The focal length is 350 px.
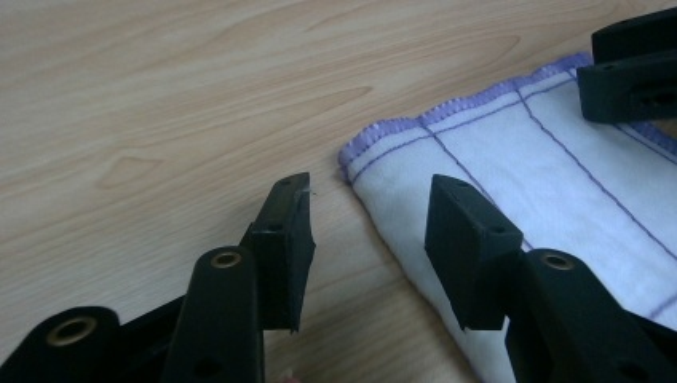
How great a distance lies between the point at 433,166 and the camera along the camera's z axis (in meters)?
0.123

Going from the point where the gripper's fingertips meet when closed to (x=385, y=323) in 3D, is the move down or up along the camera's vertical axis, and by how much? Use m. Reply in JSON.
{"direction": "down", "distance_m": 0.032}

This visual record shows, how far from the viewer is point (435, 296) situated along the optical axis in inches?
4.19

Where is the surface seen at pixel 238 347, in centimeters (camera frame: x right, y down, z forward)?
(-1.4, 2.2, 5.0)

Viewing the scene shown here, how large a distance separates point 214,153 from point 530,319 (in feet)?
0.365

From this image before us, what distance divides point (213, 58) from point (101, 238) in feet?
0.293

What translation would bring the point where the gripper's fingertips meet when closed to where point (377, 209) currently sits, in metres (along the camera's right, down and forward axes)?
(0.004, -0.001, 0.006)

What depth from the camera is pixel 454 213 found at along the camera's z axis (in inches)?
3.11

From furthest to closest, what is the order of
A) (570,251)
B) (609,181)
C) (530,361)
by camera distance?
(609,181) → (570,251) → (530,361)

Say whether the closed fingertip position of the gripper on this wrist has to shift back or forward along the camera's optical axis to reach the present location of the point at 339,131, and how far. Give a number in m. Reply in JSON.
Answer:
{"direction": "forward", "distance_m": 0.027}

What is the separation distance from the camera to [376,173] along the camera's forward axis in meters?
0.120

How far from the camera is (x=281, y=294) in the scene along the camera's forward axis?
7.4cm

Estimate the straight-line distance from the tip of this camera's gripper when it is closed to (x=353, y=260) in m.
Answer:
0.016

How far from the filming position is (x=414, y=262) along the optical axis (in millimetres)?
111

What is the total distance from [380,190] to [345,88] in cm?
5.8

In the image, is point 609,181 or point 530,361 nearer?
point 530,361

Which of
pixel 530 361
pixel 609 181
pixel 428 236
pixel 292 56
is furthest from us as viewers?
pixel 292 56

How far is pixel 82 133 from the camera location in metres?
0.127

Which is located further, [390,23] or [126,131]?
[390,23]

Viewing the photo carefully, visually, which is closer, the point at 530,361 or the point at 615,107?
the point at 530,361

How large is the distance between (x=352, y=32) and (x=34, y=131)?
5.51 inches

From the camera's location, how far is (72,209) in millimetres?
112

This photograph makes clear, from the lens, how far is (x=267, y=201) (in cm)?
8.5

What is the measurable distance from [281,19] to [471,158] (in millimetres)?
116

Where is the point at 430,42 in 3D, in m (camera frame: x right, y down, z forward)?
(0.047, -0.077, 0.177)

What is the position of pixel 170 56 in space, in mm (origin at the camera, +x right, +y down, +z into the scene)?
(-74, -60, 152)

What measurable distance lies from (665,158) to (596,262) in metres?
0.062
